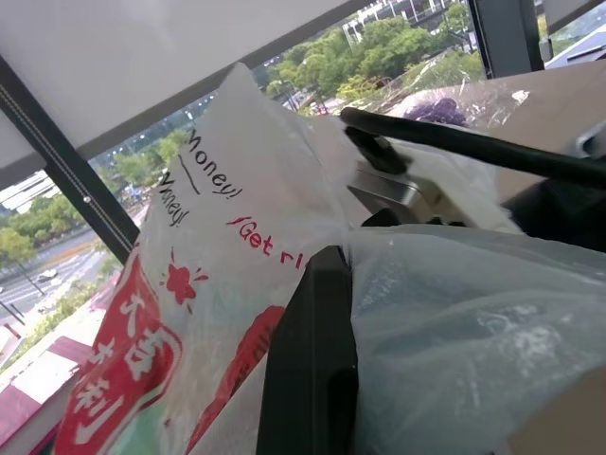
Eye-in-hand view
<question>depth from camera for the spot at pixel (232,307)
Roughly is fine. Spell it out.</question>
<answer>five inches</answer>
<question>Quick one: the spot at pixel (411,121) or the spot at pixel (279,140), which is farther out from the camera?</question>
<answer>the spot at pixel (279,140)</answer>
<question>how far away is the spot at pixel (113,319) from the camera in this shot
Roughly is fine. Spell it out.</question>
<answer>seven inches</answer>
